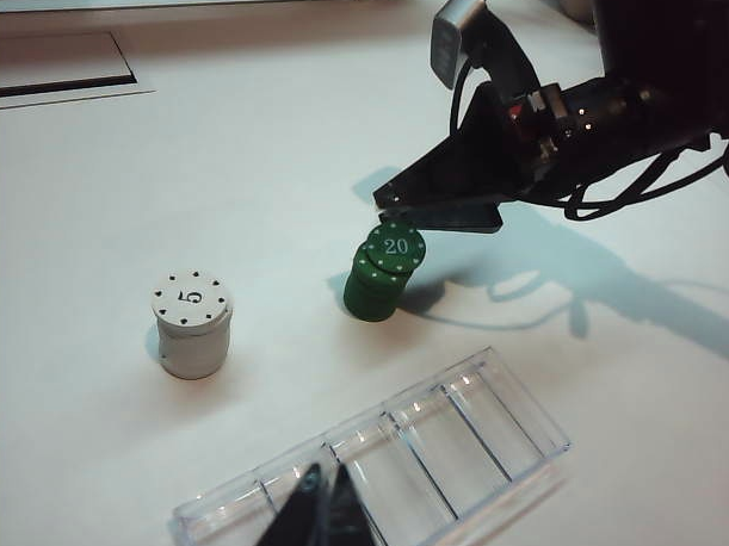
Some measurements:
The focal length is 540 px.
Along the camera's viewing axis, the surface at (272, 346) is 34 centimetres out.
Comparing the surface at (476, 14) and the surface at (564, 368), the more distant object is the surface at (564, 368).
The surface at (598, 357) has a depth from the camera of 39 centimetres.
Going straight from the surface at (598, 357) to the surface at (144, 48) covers 50 centimetres.
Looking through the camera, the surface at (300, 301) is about 37 centimetres away.
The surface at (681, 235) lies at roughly 51 centimetres from the camera.
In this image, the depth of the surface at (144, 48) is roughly 54 centimetres.
